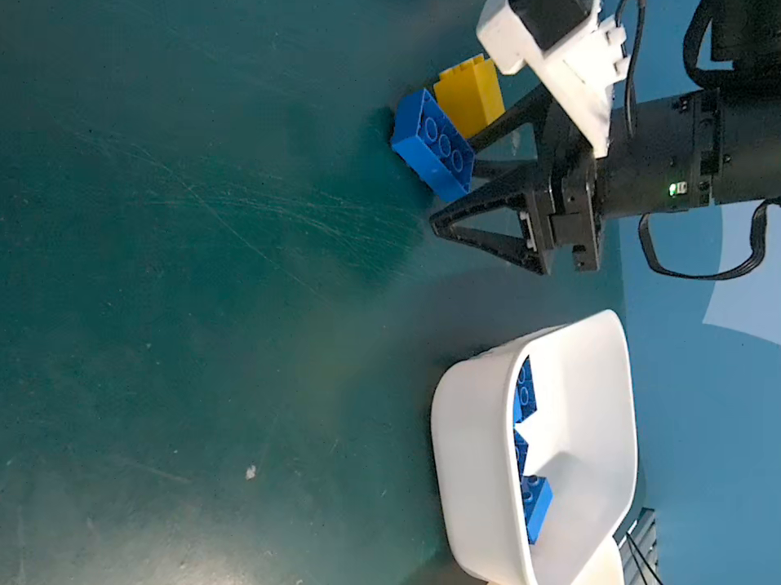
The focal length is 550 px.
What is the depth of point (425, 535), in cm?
36.0
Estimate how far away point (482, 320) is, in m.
0.421
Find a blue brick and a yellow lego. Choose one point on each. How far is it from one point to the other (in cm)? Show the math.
Blue brick: at (428, 143), depth ~ 33.6 cm
Yellow lego: at (467, 92), depth ~ 36.1 cm
Difference across the image ~ 5.0 cm
Depth difference = 36.1 - 33.6 = 2.5 cm
Distance = sqrt(difference across the image**2 + depth difference**2) = sqrt(5.0**2 + 2.5**2) = 5.6 cm
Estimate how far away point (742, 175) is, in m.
0.271
